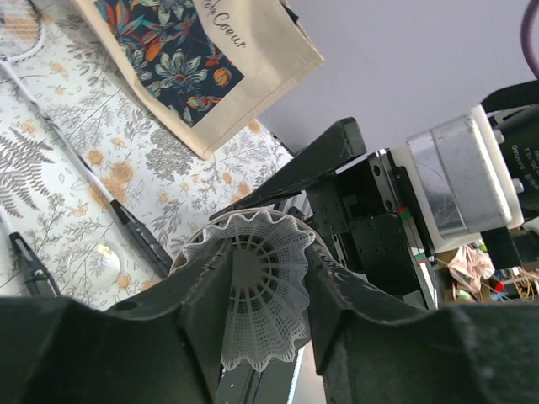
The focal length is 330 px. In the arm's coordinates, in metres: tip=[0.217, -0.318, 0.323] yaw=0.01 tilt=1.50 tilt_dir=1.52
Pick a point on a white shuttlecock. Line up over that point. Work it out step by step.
White shuttlecock: pixel (268, 303)
Where the gripper would land: (266, 247)
Error right in the picture ≈ 0.010 m
Error up in the picture ≈ -0.021 m
Picture right, in the arm's axes = (cos(yaw), sin(yaw)) = (cos(0.01), sin(0.01)) = (1.000, 0.010)
Picture up, in the arm's axes = (-sin(yaw), cos(yaw)) = (-0.010, 1.000)
Move = error right × picture right + error up × picture up = 0.010 × (1.000, 0.010) + (-0.021) × (-0.010, 1.000) = (0.010, -0.021) m
Goal = tip + move = (0.217, -0.318) + (0.010, -0.021) = (0.227, -0.339) m
Distance to move = √(0.010² + (-0.021)²) = 0.023 m
Lined up before the move (within 0.02 m)? 0.023 ≥ 0.02, so no
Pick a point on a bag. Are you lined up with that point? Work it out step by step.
Bag: pixel (206, 63)
Where the gripper would land: (266, 247)
Error right in the picture ≈ 0.017 m (as if seen from straight overhead; perspective puts the point's pixel left of the landing spot)
Error up in the picture ≈ 0.373 m
Picture right, in the arm's axes = (cos(yaw), sin(yaw)) = (cos(0.01), sin(0.01)) = (1.000, 0.010)
Picture up, in the arm's axes = (-sin(yaw), cos(yaw)) = (-0.010, 1.000)
Move = error right × picture right + error up × picture up = 0.017 × (1.000, 0.010) + 0.373 × (-0.010, 1.000) = (0.013, 0.373) m
Goal = tip + move = (0.217, -0.318) + (0.013, 0.373) = (0.230, 0.055) m
Distance to move = √(0.013² + 0.373²) = 0.373 m
Lined up (within 0.02 m)? 0.373 ≥ 0.02, so no
